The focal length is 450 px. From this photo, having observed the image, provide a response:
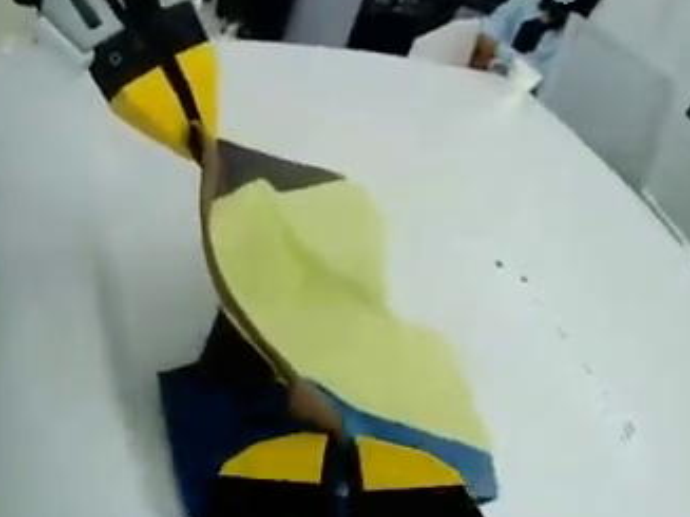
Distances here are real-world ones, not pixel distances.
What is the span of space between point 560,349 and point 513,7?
1876 millimetres

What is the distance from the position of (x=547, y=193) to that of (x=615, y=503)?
45.8 centimetres

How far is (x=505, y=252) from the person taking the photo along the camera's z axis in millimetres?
476

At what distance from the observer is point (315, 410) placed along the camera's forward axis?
0.129m

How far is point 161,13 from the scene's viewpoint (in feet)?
0.543

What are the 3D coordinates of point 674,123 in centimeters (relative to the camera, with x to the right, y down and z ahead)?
(180.2, -69.8, 186.9)

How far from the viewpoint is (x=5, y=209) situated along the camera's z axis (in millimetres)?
285

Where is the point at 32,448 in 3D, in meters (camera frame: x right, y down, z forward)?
(-0.178, 0.114, 0.195)

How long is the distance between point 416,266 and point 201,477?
26.4cm

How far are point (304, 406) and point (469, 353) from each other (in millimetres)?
259

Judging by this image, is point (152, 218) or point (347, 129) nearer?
point (152, 218)

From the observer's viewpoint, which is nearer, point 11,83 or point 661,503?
point 661,503

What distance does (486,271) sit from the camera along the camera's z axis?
0.441 meters

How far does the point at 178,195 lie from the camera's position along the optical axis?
0.367 meters

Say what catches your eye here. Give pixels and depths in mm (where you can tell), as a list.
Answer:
- table (13, 336): 231 mm
- blue template (203, 410): 251 mm
- garment (309, 294)

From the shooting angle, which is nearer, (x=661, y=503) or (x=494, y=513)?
(x=494, y=513)

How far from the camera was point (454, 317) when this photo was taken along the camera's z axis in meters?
0.383

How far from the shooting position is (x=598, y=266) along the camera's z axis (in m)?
0.537
